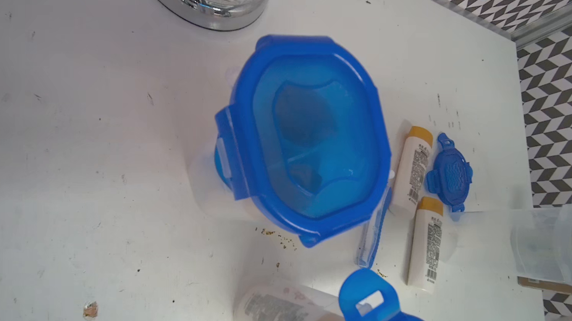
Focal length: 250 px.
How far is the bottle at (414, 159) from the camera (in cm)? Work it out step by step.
Physical size: about 11.7 cm
Endpoints: (401, 211), (423, 128)
Size in the image = sqrt((423 - 401)^2 + (211 - 128)^2) = 86 px
Distance = focal length * physical size / size in the image = 250 * 11.7 / 86 = 34.0 cm
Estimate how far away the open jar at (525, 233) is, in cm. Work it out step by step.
Physical size: about 7.6 cm
Endpoints: (519, 275), (530, 208)
Size in the image = sqrt((530 - 519)^2 + (275 - 208)^2) = 68 px
Distance = focal length * physical size / size in the image = 250 * 7.6 / 68 = 27.9 cm
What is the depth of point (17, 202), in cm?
17.9
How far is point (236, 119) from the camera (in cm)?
10.4
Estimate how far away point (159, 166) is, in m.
0.222
